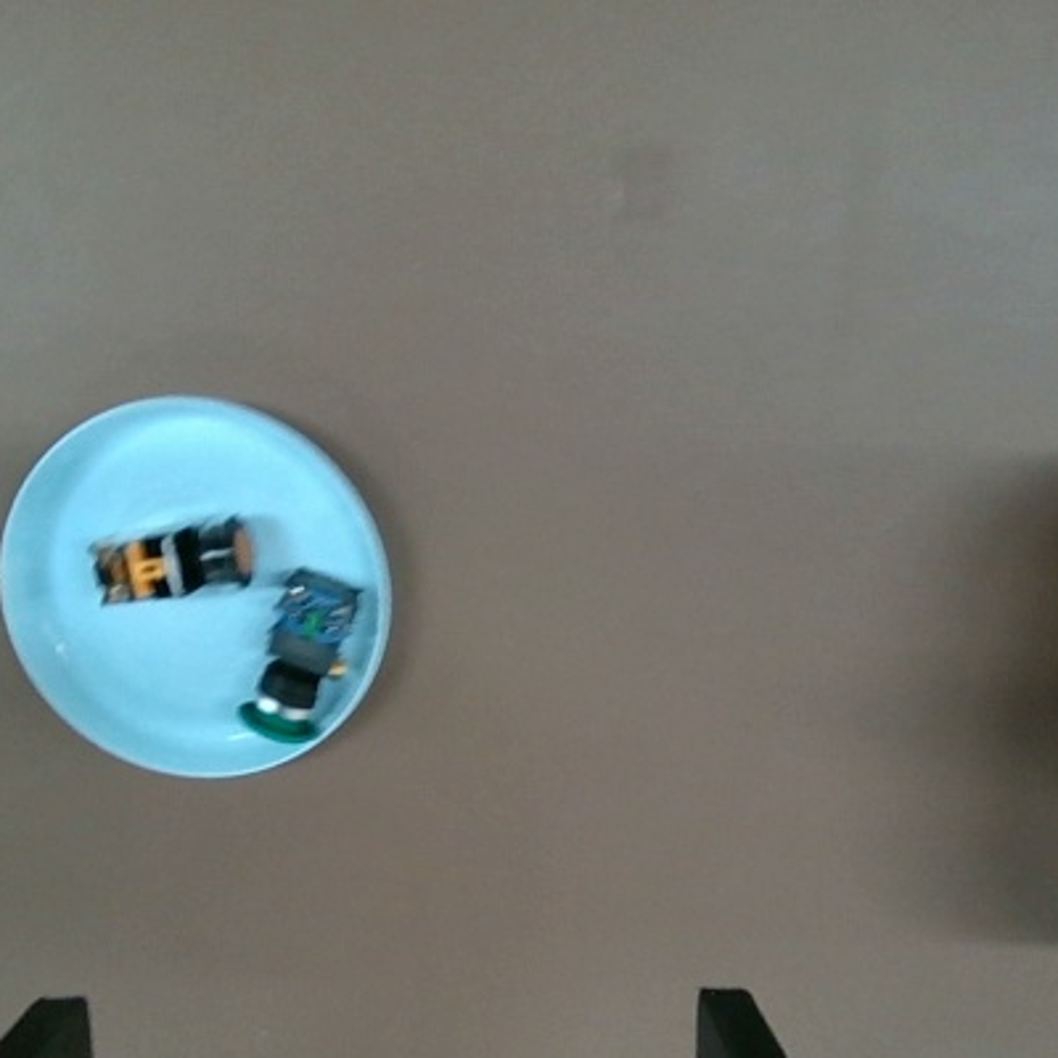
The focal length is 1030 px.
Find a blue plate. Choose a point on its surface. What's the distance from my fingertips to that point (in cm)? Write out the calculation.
Where the fingertips would meet: pixel (401, 1012), depth ≈ 16.4 cm
Blue plate: pixel (149, 678), depth ≈ 51.2 cm
Forward = object depth - fingertip depth = 51.2 - 16.4 = 34.8 cm
Right of the fingertips ≈ -14.8 cm
Down from the fingertips ≈ -3.6 cm
Straight-line distance = √(forward² + right² + down²) = √(34.8² + (-14.8)² + (-3.6)²) = 38.0 cm
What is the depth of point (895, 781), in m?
0.509
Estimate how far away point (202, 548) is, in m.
0.466
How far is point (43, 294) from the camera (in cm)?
46.5
